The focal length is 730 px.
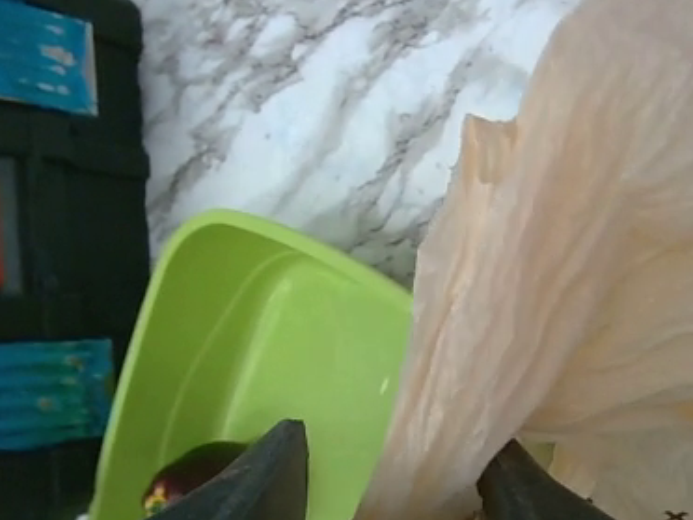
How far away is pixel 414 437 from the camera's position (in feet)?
0.398

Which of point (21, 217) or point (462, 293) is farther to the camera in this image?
point (21, 217)

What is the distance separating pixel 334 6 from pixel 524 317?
15.75 inches

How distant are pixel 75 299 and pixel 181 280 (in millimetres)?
91

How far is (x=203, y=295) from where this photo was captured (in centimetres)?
48.3

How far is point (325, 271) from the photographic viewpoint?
47.5 cm

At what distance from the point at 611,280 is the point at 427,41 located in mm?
324

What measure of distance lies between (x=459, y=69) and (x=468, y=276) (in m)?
0.318

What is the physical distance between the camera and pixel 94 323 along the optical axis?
513 millimetres

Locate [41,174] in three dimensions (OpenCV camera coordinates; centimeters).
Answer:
(-19.9, -5.5, 50.9)

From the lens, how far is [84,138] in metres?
0.542

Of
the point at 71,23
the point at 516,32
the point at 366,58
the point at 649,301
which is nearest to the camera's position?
the point at 649,301

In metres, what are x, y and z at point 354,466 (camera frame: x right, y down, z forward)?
(0.005, 0.131, 0.457)

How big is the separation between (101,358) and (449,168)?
0.268 m

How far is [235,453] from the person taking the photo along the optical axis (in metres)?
0.474

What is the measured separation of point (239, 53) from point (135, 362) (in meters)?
0.228

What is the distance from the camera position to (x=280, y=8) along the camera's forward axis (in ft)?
1.698

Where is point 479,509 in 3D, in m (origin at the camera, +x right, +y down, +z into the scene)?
(0.022, 0.041, 0.117)

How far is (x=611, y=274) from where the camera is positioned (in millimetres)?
140

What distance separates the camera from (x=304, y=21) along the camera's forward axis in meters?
0.502

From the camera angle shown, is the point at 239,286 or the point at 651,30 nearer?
the point at 651,30

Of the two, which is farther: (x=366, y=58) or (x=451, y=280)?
(x=366, y=58)

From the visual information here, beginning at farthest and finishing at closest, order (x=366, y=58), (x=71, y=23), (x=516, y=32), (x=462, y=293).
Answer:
(x=71, y=23), (x=366, y=58), (x=516, y=32), (x=462, y=293)
